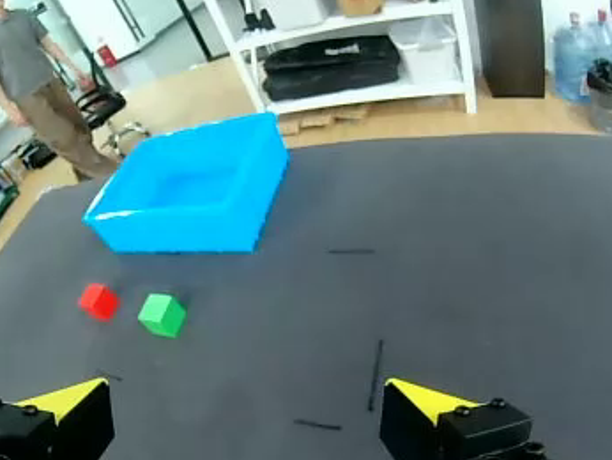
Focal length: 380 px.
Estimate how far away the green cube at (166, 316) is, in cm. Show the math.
Physical size ≈ 4.4 cm
Endpoints: (143, 305), (183, 325)
Apparent size = √((183 - 143)² + (325 - 305)²) = 45 px
Depth = focal length × physical size / apparent size = 380 × 4.4 / 45 = 37.2 cm
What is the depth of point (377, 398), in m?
0.247
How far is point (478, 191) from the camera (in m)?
0.327
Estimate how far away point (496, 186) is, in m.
0.322
